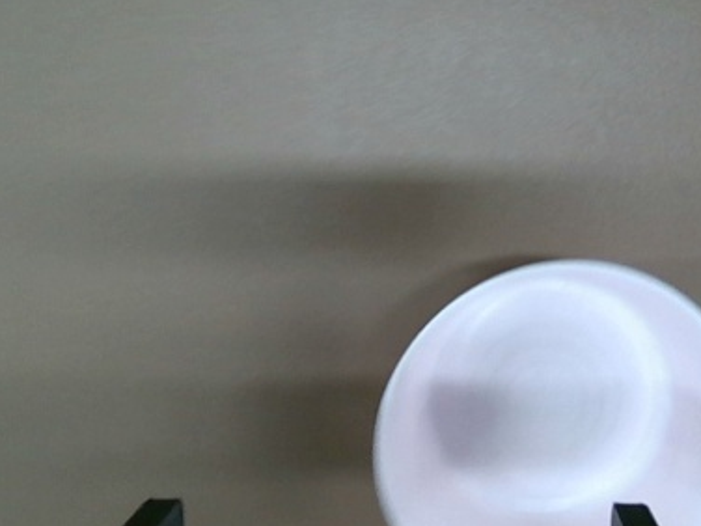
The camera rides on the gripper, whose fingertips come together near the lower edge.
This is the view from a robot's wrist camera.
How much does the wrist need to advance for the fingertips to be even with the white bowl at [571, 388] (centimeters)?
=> approximately 10.8 centimeters
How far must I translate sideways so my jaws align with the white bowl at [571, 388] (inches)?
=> right: 2.3 inches
